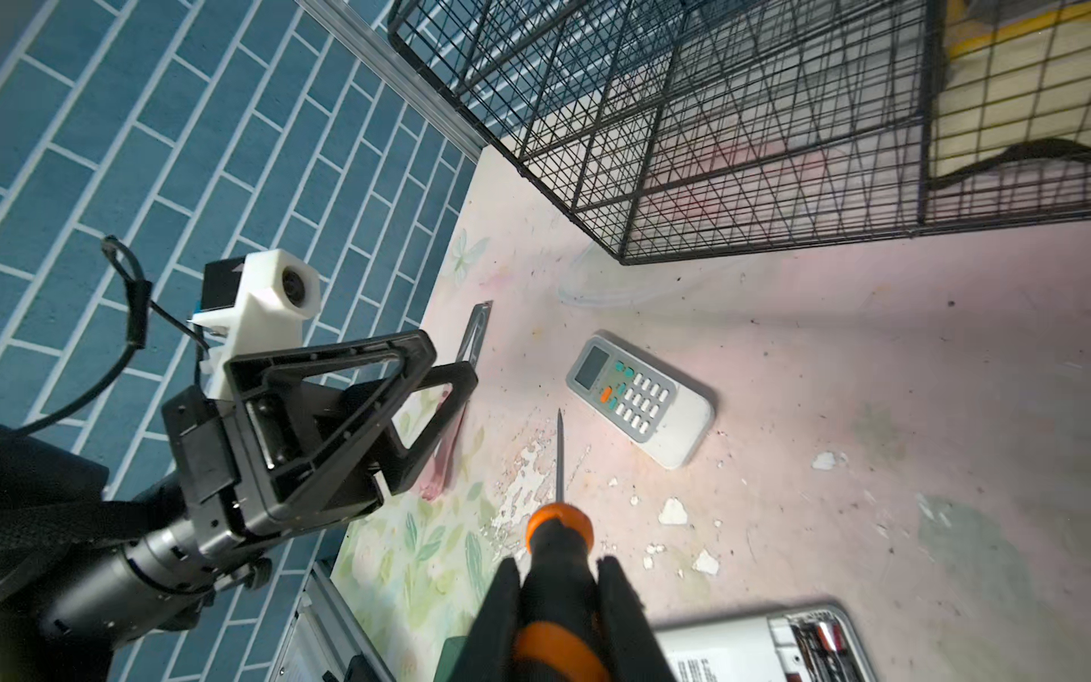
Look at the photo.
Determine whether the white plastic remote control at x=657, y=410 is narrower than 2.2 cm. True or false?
False.
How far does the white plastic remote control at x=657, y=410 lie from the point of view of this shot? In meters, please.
0.293 m.
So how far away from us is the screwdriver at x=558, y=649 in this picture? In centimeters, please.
6.6 cm.
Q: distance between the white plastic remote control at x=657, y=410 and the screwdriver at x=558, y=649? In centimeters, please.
24.0 cm.
